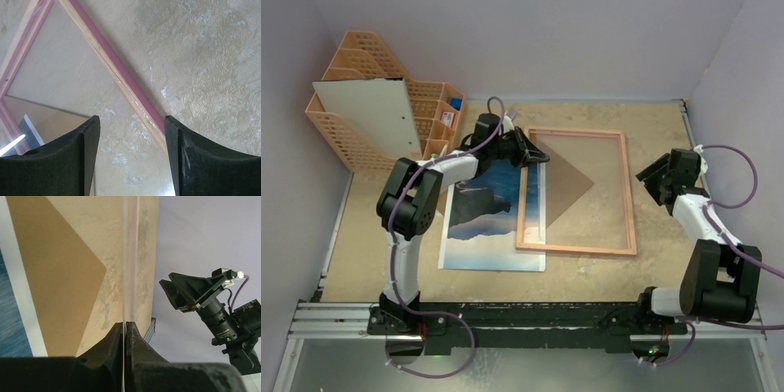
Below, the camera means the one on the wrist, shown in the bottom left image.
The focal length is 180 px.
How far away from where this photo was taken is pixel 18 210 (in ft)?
0.50

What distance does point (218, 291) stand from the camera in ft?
1.25

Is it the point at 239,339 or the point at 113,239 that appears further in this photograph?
the point at 239,339

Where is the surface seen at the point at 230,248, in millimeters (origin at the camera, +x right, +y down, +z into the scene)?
(321, -145, 549)

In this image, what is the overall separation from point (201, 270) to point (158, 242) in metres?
0.18

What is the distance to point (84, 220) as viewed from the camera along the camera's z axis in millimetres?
239

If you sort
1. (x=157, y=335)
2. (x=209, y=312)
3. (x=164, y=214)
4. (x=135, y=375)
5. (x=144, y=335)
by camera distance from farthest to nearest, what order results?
1. (x=157, y=335)
2. (x=144, y=335)
3. (x=164, y=214)
4. (x=209, y=312)
5. (x=135, y=375)

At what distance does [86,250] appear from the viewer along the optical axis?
0.824 feet

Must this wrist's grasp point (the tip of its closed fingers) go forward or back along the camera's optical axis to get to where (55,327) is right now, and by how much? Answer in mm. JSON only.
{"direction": "forward", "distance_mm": 74}

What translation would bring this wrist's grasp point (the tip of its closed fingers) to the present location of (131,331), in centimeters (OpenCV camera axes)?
(0.4, -0.2, -3.1)

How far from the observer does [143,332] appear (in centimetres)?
67.5

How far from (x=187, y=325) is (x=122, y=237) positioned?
531 mm

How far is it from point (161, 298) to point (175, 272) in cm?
12.7

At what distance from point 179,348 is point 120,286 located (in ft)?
1.84

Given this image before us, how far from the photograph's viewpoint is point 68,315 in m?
0.24

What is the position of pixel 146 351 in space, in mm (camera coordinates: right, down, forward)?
(8, 28, 84)

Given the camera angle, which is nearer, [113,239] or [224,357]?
[113,239]

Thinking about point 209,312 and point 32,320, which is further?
point 209,312

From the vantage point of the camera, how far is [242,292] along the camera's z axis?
589 millimetres

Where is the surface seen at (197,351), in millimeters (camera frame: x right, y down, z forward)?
(301, 258, 776)

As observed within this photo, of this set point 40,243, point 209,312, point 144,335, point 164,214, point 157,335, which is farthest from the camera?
point 157,335

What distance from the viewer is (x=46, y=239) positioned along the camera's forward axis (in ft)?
0.60

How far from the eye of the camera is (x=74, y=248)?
22.6 centimetres

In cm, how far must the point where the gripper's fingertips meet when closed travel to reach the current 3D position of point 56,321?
11.5

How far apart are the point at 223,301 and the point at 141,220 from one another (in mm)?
419

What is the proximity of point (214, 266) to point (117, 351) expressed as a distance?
1.952 feet

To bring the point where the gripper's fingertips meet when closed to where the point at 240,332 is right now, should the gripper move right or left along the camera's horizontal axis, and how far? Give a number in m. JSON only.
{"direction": "right", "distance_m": 0.251}
